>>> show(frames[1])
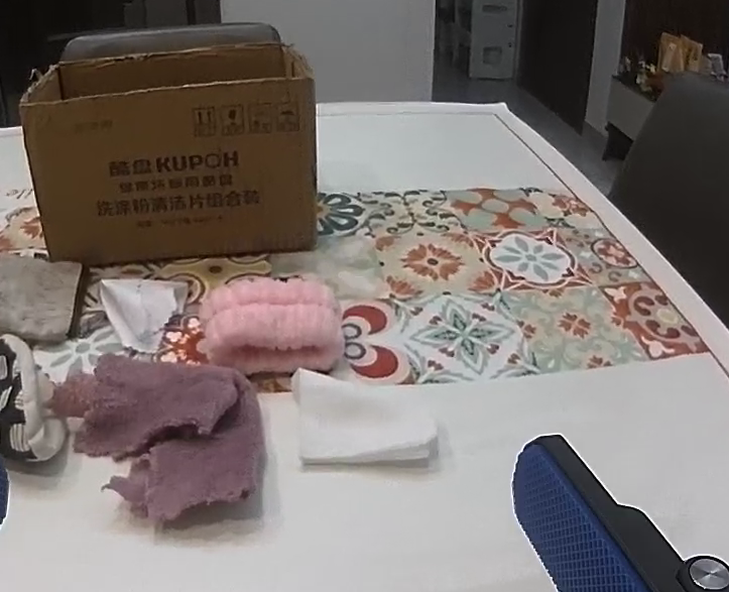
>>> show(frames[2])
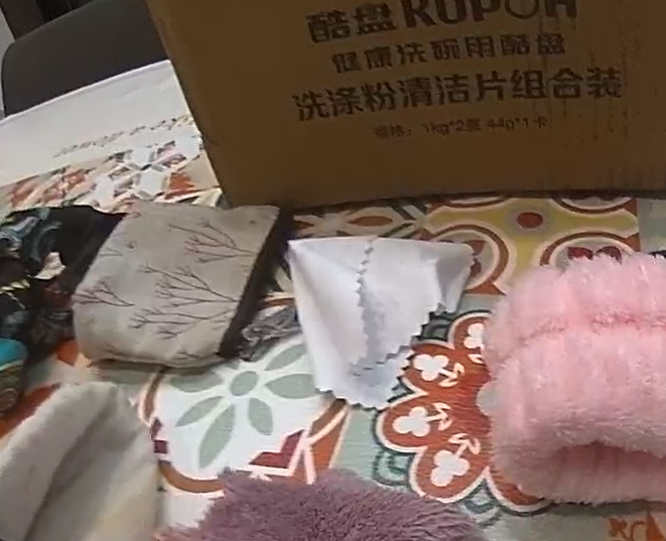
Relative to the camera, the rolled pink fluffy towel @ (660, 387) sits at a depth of 12.3 cm.
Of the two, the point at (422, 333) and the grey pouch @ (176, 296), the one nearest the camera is the point at (422, 333).
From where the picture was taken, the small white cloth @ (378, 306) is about 20.9 cm away.
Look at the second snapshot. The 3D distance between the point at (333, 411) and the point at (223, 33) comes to 16.3 cm.
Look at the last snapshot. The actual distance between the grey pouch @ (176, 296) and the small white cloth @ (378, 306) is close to 9.0 cm.
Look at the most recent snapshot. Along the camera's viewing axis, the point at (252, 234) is 27.9 cm out.
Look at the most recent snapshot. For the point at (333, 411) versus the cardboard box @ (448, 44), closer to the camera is the point at (333, 411).
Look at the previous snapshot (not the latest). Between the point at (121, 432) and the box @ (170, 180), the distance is 21.4 cm.
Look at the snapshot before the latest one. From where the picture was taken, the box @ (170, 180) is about 46.5 cm away.
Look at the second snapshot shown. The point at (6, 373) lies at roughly 24.0 cm from the camera.
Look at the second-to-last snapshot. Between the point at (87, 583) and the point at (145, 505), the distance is 5.3 cm.
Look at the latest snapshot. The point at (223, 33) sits 24.8 cm from the camera.
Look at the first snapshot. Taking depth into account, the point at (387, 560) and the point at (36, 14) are 378.5 cm apart.
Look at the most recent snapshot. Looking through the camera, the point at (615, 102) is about 22.5 cm away.
